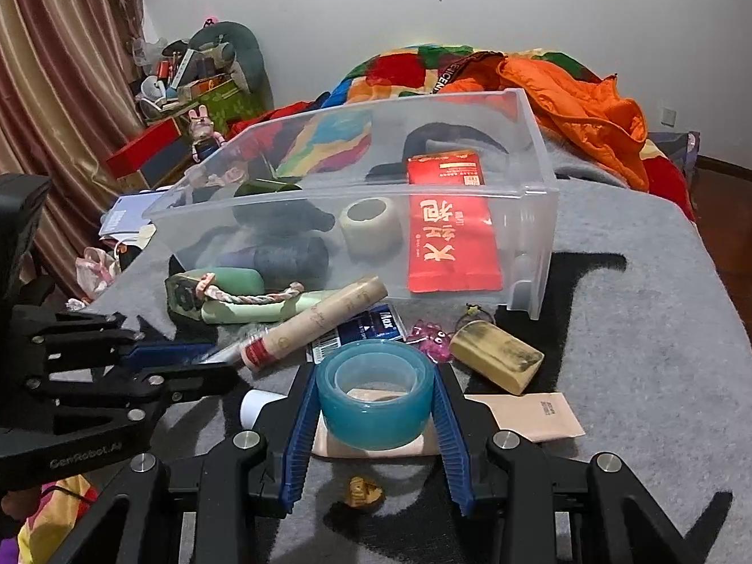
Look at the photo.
**Nearer to camera: the blue tape roll at pixel 361,365, or the white tape roll at pixel 370,223?**
blue tape roll

**Quick one: is the blue tape roll at pixel 361,365 under 2cm wide? (Y/N)**
N

**How far is the grey blanket at pixel 639,331 from the blue tape roll at pixel 361,365 (centimeters)? No need to be exact.**
14

**I want to know how far the grey blanket at pixel 639,331 is from the camera. Answer in centimeters. No need to be exact.**
14

